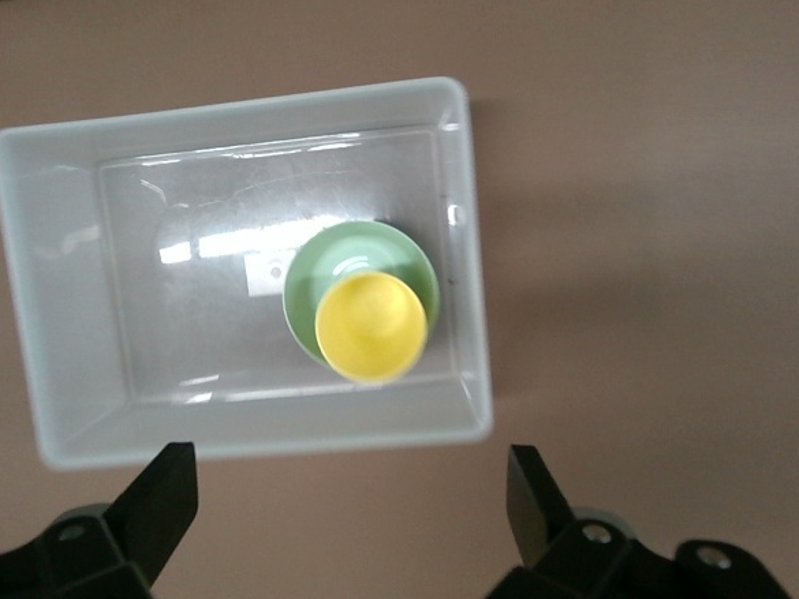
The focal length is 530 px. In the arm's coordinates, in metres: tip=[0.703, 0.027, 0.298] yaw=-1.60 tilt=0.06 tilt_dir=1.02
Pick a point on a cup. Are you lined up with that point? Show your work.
Cup: pixel (370, 326)
Spot straight below the gripper: (387, 349)
Error right in the image ≈ -0.012 m
Error up in the image ≈ 0.015 m
Image right, in the arm's axes = (cos(yaw), sin(yaw)) = (cos(-1.60), sin(-1.60)) = (-0.029, -1.000)
Image up, in the arm's axes = (-sin(yaw), cos(yaw)) = (1.000, -0.029)
Move = error right × image right + error up × image up = -0.012 × (-0.029, -1.000) + 0.015 × (1.000, -0.029) = (0.015, 0.012) m
New position = tip + move = (0.703, 0.027) + (0.015, 0.012) = (0.718, 0.039) m
Distance to move = √(0.015² + 0.012²) = 0.019 m
Lined up (within 0.02 m)? 0.019 < 0.02, so yes
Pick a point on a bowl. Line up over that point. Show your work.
Bowl: pixel (342, 257)
Spot straight below the gripper: (387, 349)
Error right in the image ≈ -0.042 m
Error up in the image ≈ 0.064 m
Image right, in the arm's axes = (cos(yaw), sin(yaw)) = (cos(-1.60), sin(-1.60)) = (-0.029, -1.000)
Image up, in the arm's axes = (-sin(yaw), cos(yaw)) = (1.000, -0.029)
Move = error right × image right + error up × image up = -0.042 × (-0.029, -1.000) + 0.064 × (1.000, -0.029) = (0.065, 0.040) m
New position = tip + move = (0.703, 0.027) + (0.065, 0.040) = (0.768, 0.067) m
Distance to move = √(0.065² + 0.040²) = 0.076 m
Lined up before moving (within 0.02 m)? 0.076 ≥ 0.02, so no
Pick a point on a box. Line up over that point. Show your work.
Box: pixel (26, 300)
Spot straight below the gripper: (387, 349)
Error right in the image ≈ -0.253 m
Error up in the image ≈ 0.039 m
Image right, in the arm's axes = (cos(yaw), sin(yaw)) = (cos(-1.60), sin(-1.60)) = (-0.029, -1.000)
Image up, in the arm's axes = (-sin(yaw), cos(yaw)) = (1.000, -0.029)
Move = error right × image right + error up × image up = -0.253 × (-0.029, -1.000) + 0.039 × (1.000, -0.029) = (0.046, 0.252) m
New position = tip + move = (0.703, 0.027) + (0.046, 0.252) = (0.749, 0.279) m
Distance to move = √(0.046² + 0.252²) = 0.256 m
Lined up before moving (within 0.02 m)? 0.256 ≥ 0.02, so no
